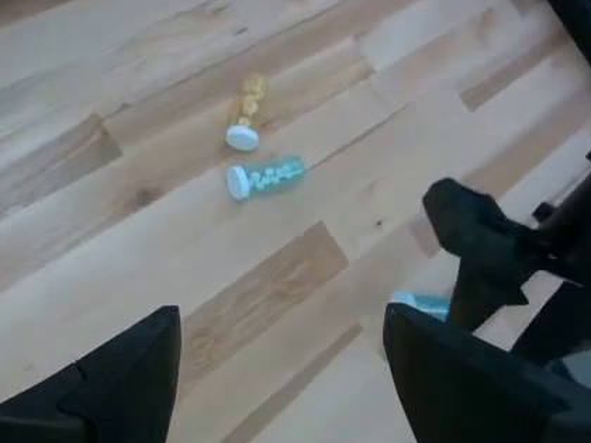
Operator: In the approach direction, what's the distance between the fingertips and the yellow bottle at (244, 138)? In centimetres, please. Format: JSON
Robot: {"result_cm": 28.4}
